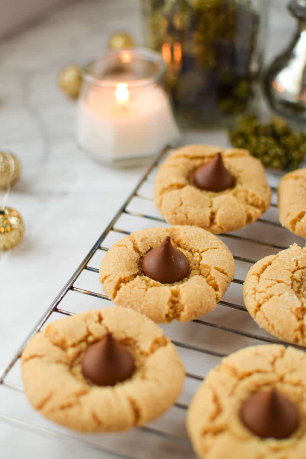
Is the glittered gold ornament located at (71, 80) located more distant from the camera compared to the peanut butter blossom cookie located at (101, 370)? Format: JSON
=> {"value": true}
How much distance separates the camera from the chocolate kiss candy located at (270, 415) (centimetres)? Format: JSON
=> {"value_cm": 29.7}
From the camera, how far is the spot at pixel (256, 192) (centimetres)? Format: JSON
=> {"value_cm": 40.3}
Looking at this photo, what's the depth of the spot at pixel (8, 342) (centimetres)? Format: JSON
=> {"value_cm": 36.4}
